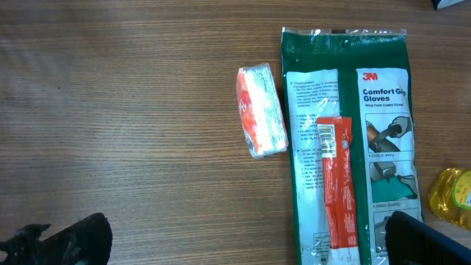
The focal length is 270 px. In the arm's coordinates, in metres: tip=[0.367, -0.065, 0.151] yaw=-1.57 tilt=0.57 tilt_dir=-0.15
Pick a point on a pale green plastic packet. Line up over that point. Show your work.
Pale green plastic packet: pixel (346, 78)
Where the gripper would land: (232, 187)
Gap right in the picture ≈ 0.111 m
Gap up in the picture ≈ 0.108 m
Picture right, in the arm's axes = (cos(yaw), sin(yaw)) = (cos(-1.57), sin(-1.57)) = (0.001, -1.000)
Picture up, in the arm's axes = (-sin(yaw), cos(yaw)) = (1.000, 0.001)
Move = gap right × picture right + gap up × picture up = 0.111 × (0.001, -1.000) + 0.108 × (1.000, 0.001) = (0.108, -0.111) m
Goal = tip + move = (0.367, -0.065) + (0.108, -0.111) = (0.475, -0.176) m
Distance to move = √(0.108² + (-0.111)²) = 0.155 m
Lined up to begin with (within 0.02 m)? 0.155 ≥ 0.02, so no
